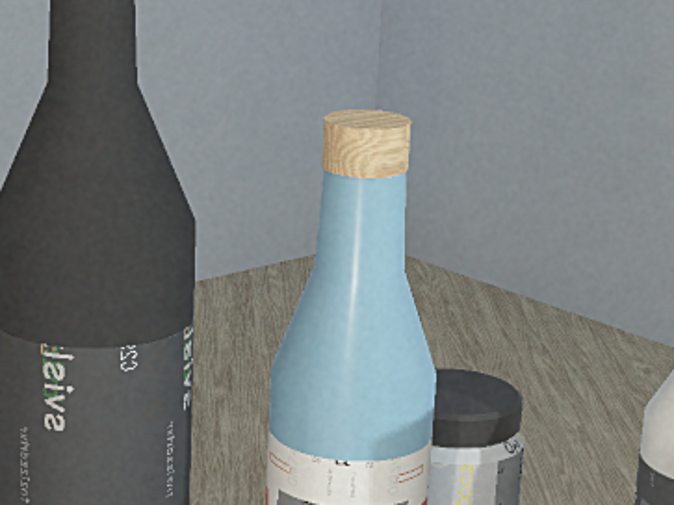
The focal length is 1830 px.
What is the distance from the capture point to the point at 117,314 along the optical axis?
0.638 meters

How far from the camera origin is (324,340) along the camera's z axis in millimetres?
640

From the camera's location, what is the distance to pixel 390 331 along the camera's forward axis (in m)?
0.641

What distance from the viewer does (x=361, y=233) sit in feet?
2.080

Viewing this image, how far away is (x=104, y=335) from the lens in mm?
639

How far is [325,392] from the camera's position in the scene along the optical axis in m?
0.638

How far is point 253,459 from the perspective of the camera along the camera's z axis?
296.9cm

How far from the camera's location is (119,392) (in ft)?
2.123

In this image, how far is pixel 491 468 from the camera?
74.8cm
